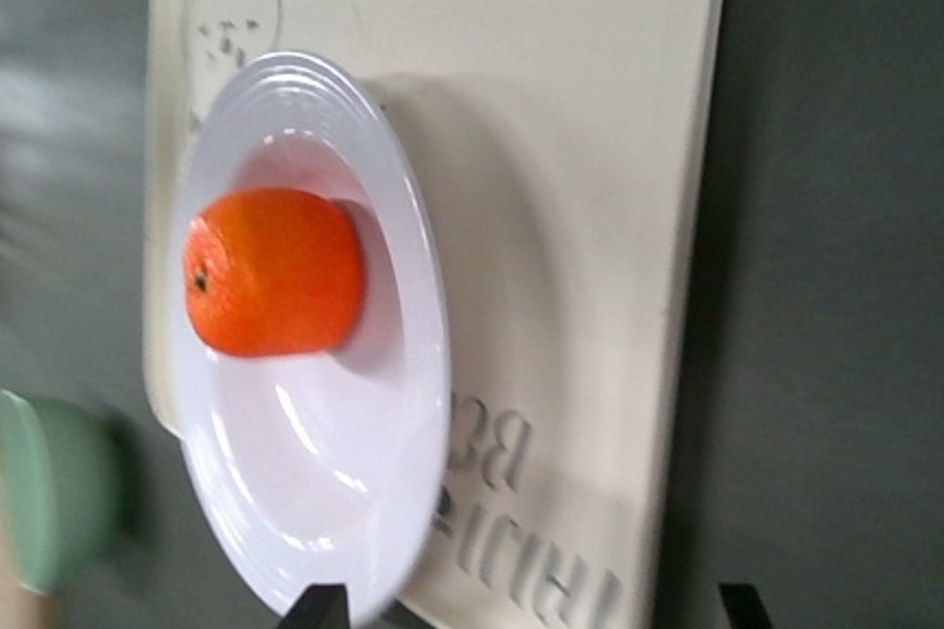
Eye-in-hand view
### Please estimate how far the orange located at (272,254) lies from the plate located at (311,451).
approx. 101 millimeters

